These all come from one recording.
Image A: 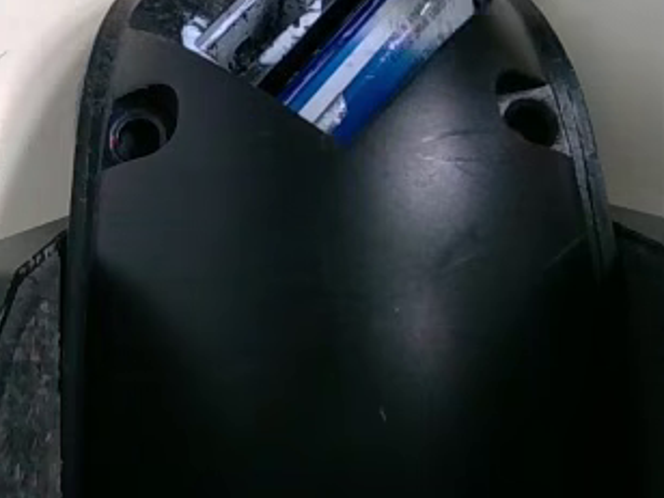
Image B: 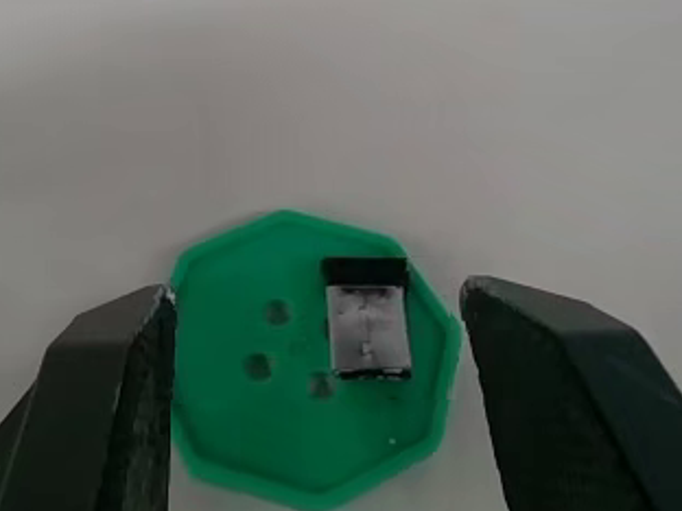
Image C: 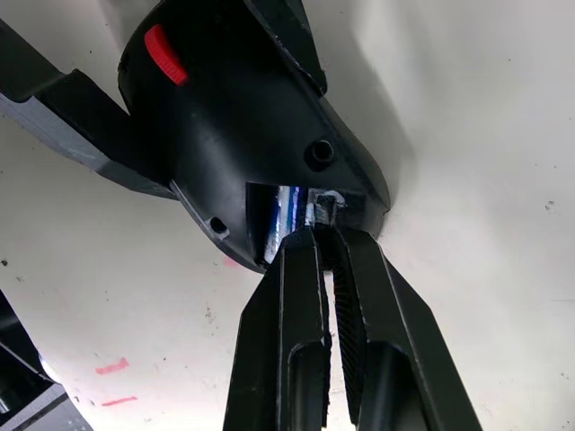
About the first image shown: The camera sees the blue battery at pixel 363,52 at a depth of 89 millimetres.
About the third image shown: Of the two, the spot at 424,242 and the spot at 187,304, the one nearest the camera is the spot at 424,242.
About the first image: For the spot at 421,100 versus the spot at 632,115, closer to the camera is the spot at 421,100.
